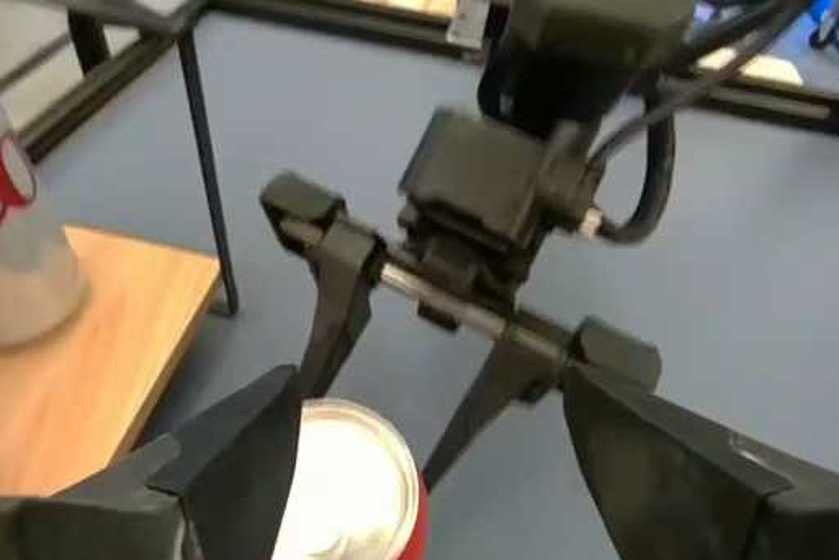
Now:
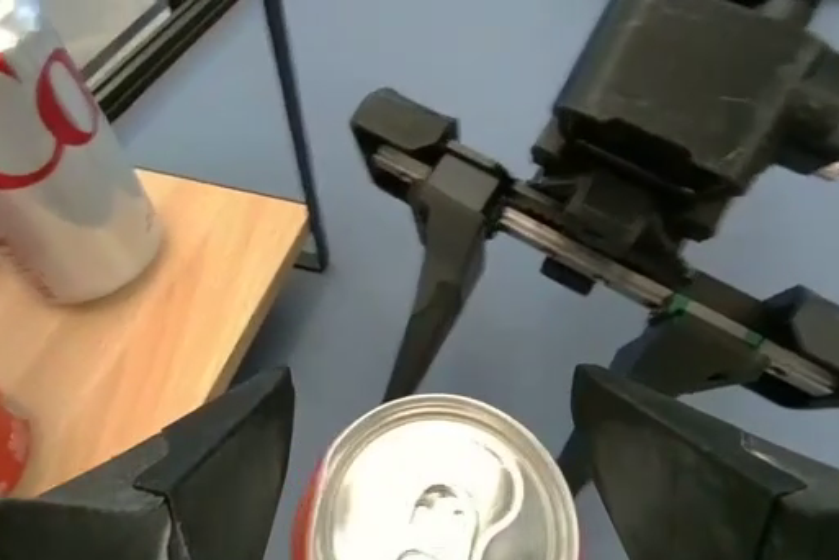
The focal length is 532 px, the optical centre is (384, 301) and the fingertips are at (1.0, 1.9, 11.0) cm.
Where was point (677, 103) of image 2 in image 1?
[474, 189]
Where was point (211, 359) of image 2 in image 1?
[133, 393]
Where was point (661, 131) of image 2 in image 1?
[465, 207]
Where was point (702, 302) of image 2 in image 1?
[528, 328]
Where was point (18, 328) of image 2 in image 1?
out of view
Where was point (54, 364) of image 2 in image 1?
out of view
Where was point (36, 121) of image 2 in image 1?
out of view
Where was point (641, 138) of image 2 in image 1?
[455, 212]
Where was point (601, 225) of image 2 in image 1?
[447, 271]
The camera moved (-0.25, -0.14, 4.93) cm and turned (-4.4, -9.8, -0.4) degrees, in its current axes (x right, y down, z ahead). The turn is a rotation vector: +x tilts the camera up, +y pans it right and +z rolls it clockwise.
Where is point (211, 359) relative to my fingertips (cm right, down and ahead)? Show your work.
In image 1: (133, 393)
Lens distortion: small
Without the rotation = (133, 393) rotated by (4.4, 9.8, 0.4) degrees = (238, 346)
Disparity in x = 238 - 211 = 27 px
Pixels from centre = 238 - 384 = -146 px
Depth = (focal length · move right - pixels from centre · move ahead) / disparity = (532 · (-0.25) - (-146) · 4.93) / 27 = (-133 - (-719.78)) / 27 = 586.78 / 27 = 21.7 cm
Right of the camera = (x - centre x) · depth / focal length = (211 - 384) · 21.7 / 532 = -7.1 cm
Down from the camera = (y - centre y) · depth / focal length = (359 - 301) · 21.7 / 532 = 2.4 cm
Offset = (right, down, depth) - fingertips = (-7.1, 2.4, 21.7) - (1.0, 1.9, 11.0) = (-8.1, 0.5, 10.7) cm
Between the fingers? no
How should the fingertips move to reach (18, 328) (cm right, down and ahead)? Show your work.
In image 1: out of view, so can't triangulate
Depth ≈ 23.3 cm
Right of the camera ≈ -16.2 cm
Down from the camera ≈ 1.2 cm
Offset = (right, down, depth) - fingertips = (-16.2, 1.2, 23.3) - (1.0, 1.9, 11.0) = (-17.2, -0.7, 12.3) cm
Between the fingers? no
